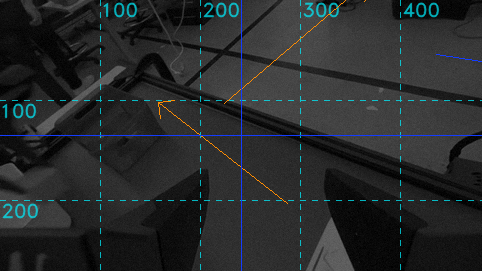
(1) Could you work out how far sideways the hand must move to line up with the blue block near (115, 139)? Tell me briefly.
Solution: About 23.2 cm to the left.
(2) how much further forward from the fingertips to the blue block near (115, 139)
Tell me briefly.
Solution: About 29.8 cm along the axis.
